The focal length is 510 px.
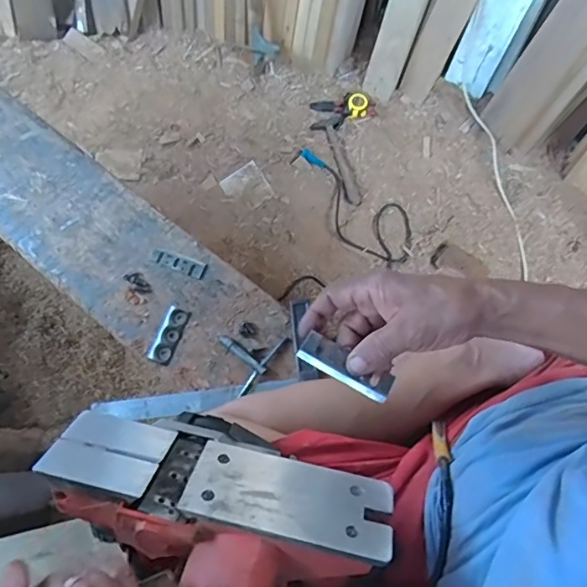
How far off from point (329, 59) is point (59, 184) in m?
0.991

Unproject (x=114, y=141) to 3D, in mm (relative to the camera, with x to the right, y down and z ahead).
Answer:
(-532, -452, 1518)

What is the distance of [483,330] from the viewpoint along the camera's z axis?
41.2 cm

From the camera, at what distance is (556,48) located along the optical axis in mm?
1292

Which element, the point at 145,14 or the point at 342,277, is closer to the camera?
the point at 342,277

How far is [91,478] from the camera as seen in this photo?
1.341 feet

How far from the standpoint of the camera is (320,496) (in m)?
0.418

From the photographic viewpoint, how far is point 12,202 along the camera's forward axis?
31.06 inches

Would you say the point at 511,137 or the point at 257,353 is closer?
the point at 257,353

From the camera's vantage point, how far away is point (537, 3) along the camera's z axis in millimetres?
1246

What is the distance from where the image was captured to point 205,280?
0.714m

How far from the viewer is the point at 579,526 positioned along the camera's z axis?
330 millimetres

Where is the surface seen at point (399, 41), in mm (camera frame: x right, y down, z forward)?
(288, -684, 1387)

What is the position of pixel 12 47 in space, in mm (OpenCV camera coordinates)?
(-870, -763, 1585)

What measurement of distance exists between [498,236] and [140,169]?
1.018 metres

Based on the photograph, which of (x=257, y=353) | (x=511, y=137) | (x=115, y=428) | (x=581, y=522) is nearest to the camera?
(x=581, y=522)

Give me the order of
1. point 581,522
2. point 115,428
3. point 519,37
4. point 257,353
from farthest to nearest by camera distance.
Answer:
point 519,37 > point 257,353 > point 115,428 > point 581,522

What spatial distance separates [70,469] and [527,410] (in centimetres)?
43.2

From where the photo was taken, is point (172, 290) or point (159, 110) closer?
point (172, 290)

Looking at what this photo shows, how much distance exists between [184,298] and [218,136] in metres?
0.936

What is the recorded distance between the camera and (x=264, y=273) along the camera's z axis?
1.409 meters

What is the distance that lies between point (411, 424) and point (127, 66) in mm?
1461

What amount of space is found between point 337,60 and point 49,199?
1.024m
